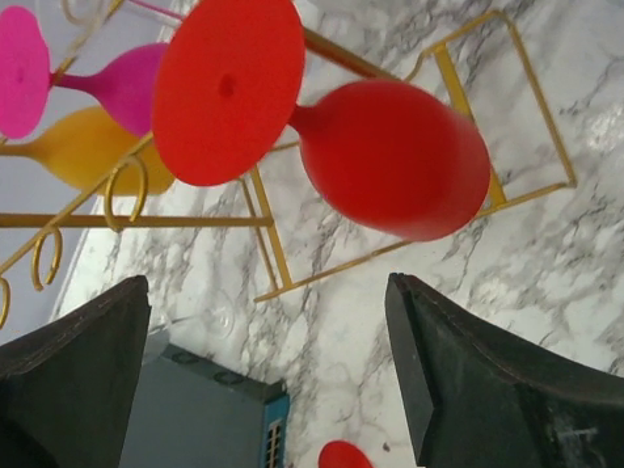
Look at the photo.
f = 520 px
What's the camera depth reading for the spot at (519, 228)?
456 millimeters.
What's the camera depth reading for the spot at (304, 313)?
596 millimeters.
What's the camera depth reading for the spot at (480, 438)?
81 millimeters.
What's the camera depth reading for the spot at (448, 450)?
98 millimeters.
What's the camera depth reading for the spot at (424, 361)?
113 millimeters.
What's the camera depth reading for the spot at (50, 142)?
376 millimeters.
